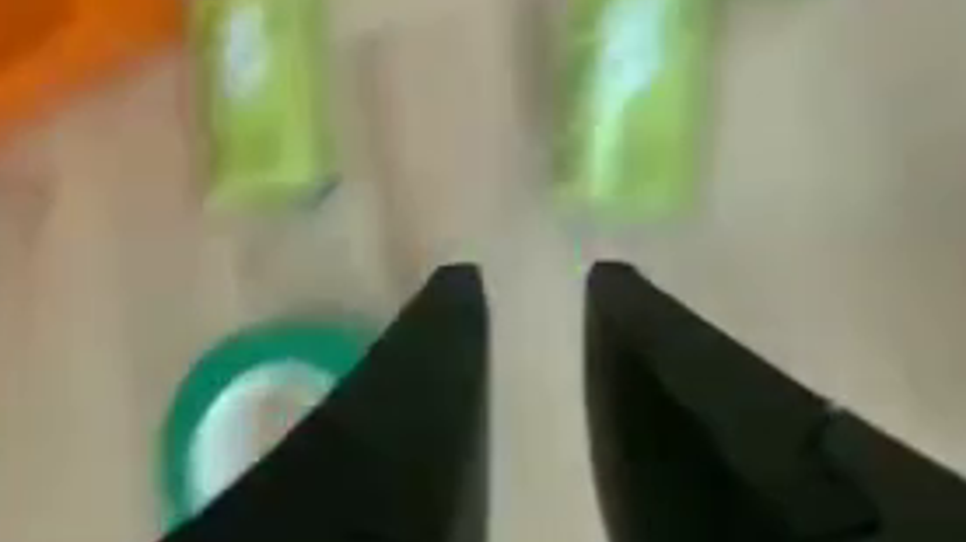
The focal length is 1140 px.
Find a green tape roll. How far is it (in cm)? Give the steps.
Pixel: (281, 365)
Edge pixels: (159, 474), (323, 321)
Size in the image = √((323 - 159)² + (474 - 321)²) = 224 px
True size ≈ 5.2 cm
Distance from the camera = focal length × true size / size in the image = 1140 × 5.2 / 224 = 26.5 cm
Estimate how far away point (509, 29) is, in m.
0.254
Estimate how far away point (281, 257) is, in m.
0.272
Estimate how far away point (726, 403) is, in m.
0.077
